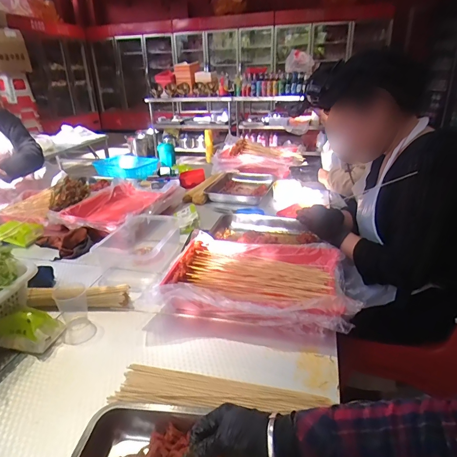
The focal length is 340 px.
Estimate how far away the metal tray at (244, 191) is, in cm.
158.3
